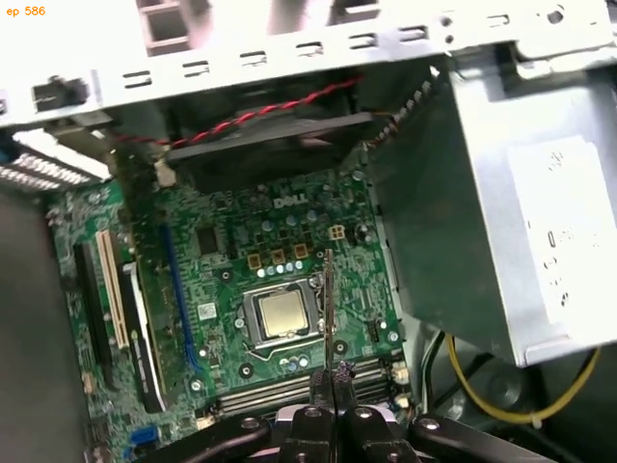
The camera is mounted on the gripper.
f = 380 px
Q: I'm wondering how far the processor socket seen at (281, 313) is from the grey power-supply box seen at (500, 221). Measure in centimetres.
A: 17.5 cm
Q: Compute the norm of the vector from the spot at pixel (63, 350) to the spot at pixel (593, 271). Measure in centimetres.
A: 32.8 cm
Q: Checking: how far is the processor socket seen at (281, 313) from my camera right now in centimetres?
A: 29.2 cm
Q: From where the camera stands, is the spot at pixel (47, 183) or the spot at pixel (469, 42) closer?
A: the spot at pixel (469, 42)
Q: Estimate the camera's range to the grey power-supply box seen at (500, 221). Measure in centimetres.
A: 16.9 cm
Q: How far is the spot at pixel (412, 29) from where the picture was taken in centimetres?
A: 15.4 cm
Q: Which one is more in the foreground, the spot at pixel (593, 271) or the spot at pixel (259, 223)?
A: the spot at pixel (593, 271)
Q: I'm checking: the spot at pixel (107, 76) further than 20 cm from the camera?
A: no
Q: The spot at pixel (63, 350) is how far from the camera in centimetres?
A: 27.2 cm
